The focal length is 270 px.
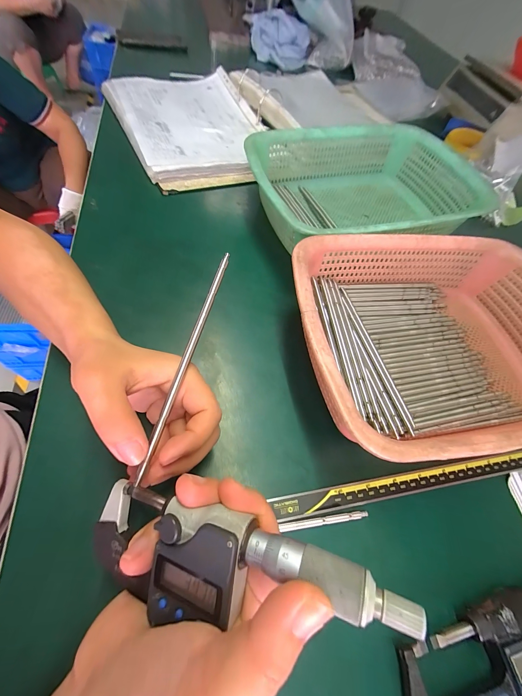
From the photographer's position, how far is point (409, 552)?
0.212 m

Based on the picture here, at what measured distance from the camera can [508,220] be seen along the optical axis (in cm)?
47.9

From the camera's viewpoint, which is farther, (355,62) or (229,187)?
(355,62)

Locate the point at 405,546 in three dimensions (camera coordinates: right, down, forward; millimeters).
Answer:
(113, 156, 213)

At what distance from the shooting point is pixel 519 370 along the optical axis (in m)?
0.306

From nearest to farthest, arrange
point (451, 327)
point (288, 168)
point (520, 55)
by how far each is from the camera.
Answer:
point (451, 327) → point (288, 168) → point (520, 55)

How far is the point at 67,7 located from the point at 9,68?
1.124 metres

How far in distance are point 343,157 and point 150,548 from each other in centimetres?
53.4

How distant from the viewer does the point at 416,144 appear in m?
0.425

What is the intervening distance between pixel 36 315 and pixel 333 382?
239mm

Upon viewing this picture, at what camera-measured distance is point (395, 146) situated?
442 mm

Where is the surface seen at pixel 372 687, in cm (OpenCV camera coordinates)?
(7.4, 22.6, 18.0)

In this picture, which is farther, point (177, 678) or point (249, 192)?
point (249, 192)

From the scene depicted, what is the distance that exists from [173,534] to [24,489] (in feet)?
0.509

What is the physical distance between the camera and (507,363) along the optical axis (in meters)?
0.310

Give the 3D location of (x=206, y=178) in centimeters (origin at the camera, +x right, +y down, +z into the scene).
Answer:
(-8.3, -25.8, 41.3)

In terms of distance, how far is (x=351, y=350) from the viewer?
0.266 m

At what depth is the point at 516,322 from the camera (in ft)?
1.054

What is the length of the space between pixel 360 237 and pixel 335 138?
0.227 metres

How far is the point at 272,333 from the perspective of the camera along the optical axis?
307 mm

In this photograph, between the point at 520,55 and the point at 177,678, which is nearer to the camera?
the point at 177,678

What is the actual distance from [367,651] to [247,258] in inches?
14.98

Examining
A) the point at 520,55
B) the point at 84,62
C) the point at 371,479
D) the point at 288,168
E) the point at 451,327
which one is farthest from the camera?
the point at 84,62
